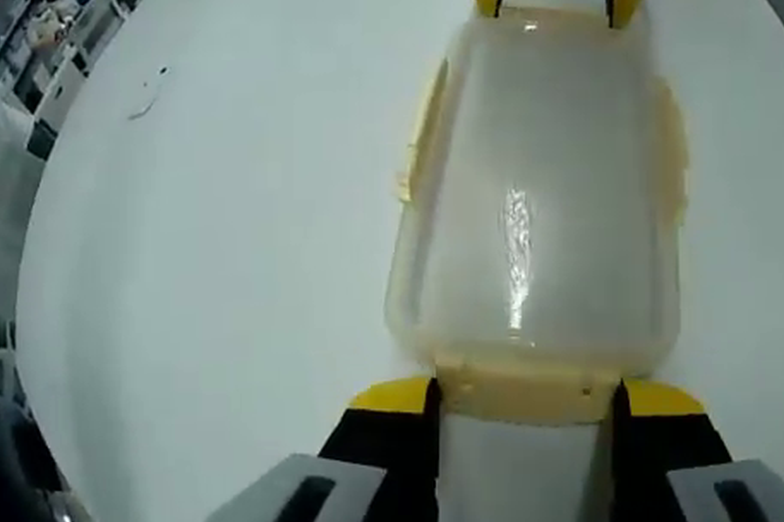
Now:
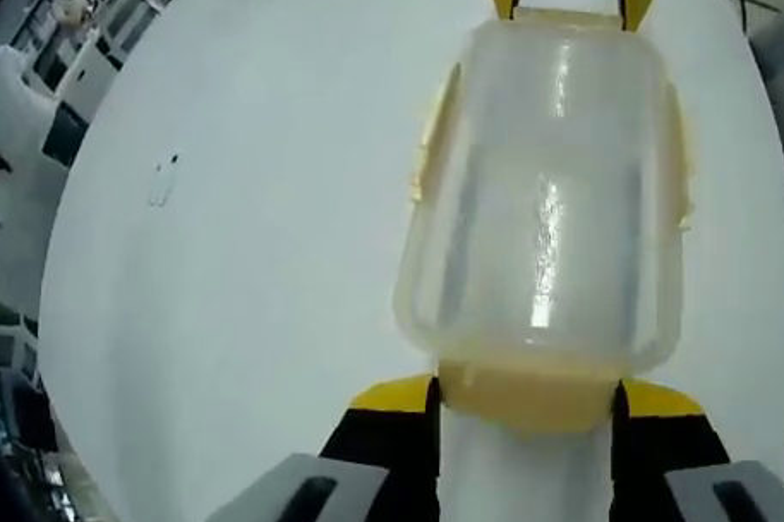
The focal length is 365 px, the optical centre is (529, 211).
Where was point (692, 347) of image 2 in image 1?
[742, 121]
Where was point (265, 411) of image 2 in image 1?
[228, 269]
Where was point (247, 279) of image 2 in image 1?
[233, 127]
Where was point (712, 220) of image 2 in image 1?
[722, 29]
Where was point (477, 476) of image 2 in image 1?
[526, 286]
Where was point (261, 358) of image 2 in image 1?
[234, 201]
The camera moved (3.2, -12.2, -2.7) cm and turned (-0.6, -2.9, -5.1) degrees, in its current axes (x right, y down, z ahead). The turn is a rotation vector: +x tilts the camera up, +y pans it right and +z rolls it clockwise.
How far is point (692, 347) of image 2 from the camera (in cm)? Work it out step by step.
In image 1: (742, 121)
Lens distortion: too large to triangulate
Depth ≈ 19.2 cm
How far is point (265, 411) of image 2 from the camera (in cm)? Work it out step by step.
In image 1: (228, 269)
Lens distortion: too large to triangulate
Depth ≈ 17.0 cm
